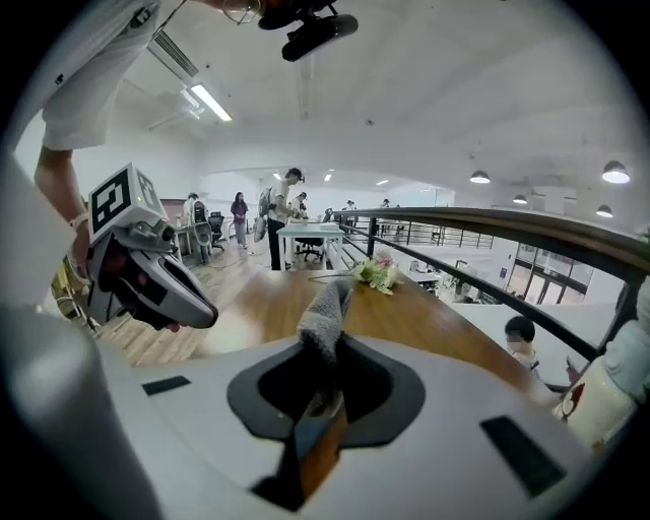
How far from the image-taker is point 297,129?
2967 mm

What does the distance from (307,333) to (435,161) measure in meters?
4.914

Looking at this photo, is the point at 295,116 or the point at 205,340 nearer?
the point at 205,340

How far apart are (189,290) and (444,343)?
16.06 inches

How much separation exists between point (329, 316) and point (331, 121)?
13.826 ft

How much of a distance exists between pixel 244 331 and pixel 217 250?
442.8cm

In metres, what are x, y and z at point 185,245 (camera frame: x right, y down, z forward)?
(-3.365, -0.326, 2.843)

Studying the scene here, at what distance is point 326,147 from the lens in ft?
10.446

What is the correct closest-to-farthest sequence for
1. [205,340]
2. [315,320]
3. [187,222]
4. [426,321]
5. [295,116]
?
1. [315,320]
2. [205,340]
3. [426,321]
4. [187,222]
5. [295,116]

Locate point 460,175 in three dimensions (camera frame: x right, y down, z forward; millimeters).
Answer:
(3725, -2386, 3276)

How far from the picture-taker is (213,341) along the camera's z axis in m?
0.232

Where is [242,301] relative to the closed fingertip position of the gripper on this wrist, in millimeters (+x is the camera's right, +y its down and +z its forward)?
(-226, 60, 270)

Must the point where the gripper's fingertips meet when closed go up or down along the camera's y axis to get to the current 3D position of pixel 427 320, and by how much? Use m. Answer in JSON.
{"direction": "down", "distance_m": 0.091}

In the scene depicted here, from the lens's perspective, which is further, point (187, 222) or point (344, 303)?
point (187, 222)

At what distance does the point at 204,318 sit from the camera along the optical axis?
4.88 inches

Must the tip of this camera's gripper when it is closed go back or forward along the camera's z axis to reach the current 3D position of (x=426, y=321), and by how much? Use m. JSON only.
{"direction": "forward", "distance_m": 0.203}

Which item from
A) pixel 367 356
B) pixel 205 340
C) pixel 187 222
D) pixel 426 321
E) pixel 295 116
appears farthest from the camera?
pixel 295 116

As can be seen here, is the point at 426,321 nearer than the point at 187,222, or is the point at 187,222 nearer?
the point at 426,321

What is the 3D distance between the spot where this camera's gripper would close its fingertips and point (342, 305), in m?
0.026

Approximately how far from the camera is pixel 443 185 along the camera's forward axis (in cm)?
348.8

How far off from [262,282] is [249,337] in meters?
0.253

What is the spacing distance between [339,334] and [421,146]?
466.5cm

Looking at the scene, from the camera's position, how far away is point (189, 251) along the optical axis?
116.37 inches

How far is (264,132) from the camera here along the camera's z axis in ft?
9.791

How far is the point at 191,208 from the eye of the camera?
7.741 ft

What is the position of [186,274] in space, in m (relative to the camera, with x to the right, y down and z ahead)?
(-0.173, 0.019, 0.147)

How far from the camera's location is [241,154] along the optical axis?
3.210m
